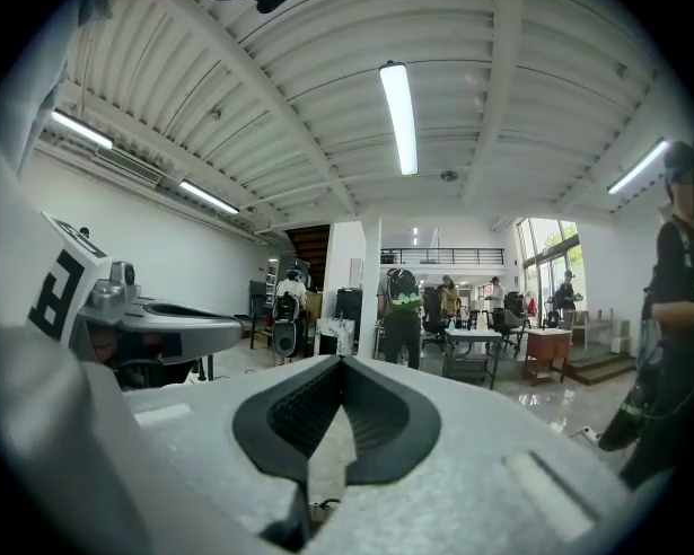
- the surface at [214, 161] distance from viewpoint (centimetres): 181
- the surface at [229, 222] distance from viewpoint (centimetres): 349
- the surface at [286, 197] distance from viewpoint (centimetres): 292
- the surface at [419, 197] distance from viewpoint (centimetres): 260
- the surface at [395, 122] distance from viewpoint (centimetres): 107
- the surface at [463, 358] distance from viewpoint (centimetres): 206
